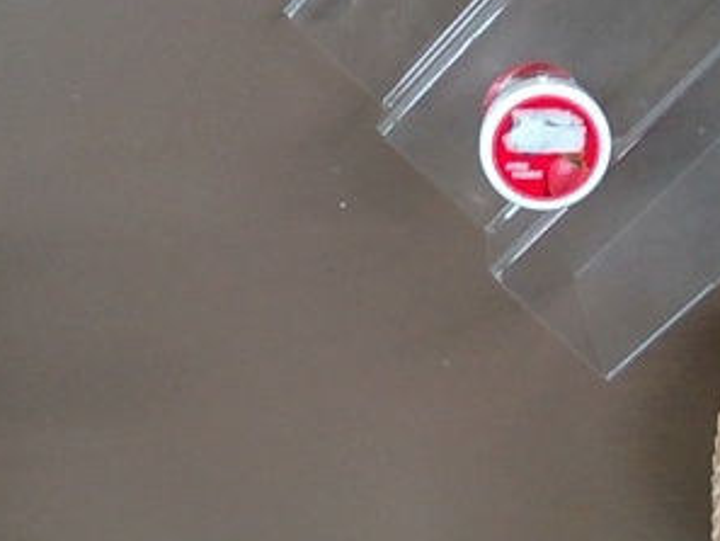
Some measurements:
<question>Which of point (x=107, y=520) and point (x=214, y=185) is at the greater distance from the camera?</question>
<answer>point (x=107, y=520)</answer>
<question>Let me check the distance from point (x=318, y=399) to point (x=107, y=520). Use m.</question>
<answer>~0.185 m</answer>
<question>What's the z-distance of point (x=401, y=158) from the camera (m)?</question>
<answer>~0.570 m</answer>
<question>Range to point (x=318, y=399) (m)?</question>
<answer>~0.630 m</answer>
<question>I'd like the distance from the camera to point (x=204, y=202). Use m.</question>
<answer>~0.593 m</answer>
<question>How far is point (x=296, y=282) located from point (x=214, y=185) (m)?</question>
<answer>~0.080 m</answer>
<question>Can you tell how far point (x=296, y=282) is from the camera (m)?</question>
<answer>~0.604 m</answer>
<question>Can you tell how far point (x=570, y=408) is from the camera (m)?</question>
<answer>~0.609 m</answer>
